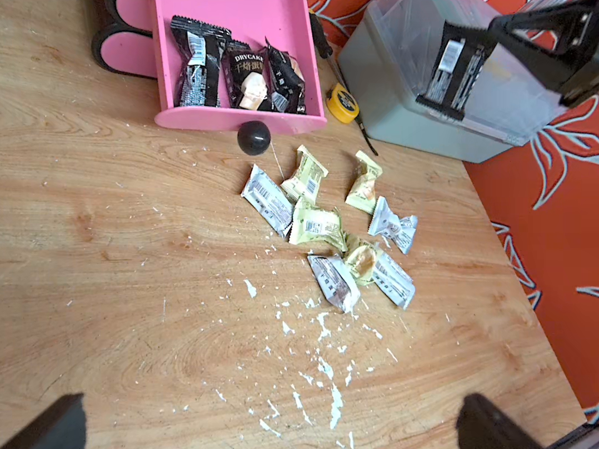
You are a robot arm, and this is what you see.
How far am I from the black packet near column 203, row 39, measured at the fingertips, in cm? No need to be exact. Tell me briefly.
Answer:
30 centimetres, roughly.
Is the white packet near column 333, row 275 left or right of the robot hand? Tell me briefly.
Answer:
The white packet near column 333, row 275? right.
Still short of the white packet near column 333, row 275 after the jaws advance 10 centimetres straight ahead? True or false?
Answer:
True.
